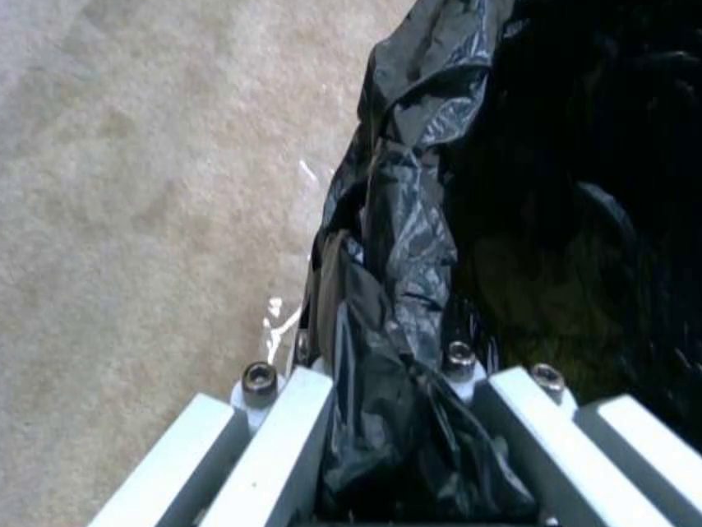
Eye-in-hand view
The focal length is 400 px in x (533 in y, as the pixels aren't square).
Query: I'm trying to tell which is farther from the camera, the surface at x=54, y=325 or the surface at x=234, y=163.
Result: surface at x=234, y=163
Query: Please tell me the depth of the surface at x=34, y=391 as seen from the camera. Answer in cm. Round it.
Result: 34
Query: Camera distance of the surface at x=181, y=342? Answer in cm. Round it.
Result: 41
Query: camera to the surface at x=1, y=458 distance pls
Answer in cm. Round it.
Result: 31
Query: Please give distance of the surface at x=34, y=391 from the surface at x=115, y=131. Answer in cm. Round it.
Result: 24
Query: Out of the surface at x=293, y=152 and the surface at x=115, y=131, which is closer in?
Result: surface at x=115, y=131
